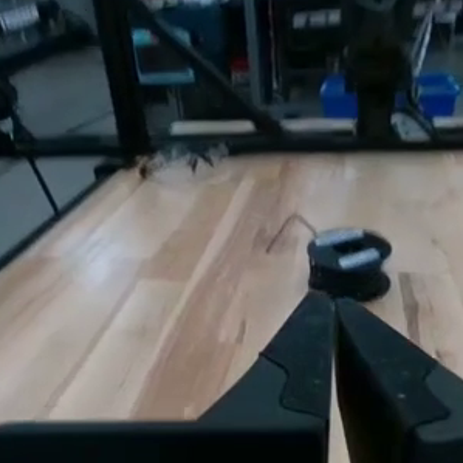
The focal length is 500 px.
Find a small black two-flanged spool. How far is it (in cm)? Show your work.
Pixel: (347, 251)
Opposite edges: (310, 265), (381, 265)
Span in pixels = 381 - 310 = 71 px
Actual span: about 5.4 cm
Depth = focal length * actual span / span in pixels = 500 * 5.4 / 71 = 38.0 cm
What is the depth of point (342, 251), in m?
0.41
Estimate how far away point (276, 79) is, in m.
2.93
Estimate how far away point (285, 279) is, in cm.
42.7
